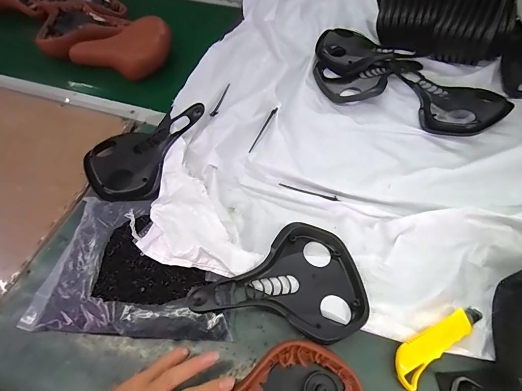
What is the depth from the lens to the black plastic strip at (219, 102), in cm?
67.3
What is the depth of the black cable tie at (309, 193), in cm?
54.4
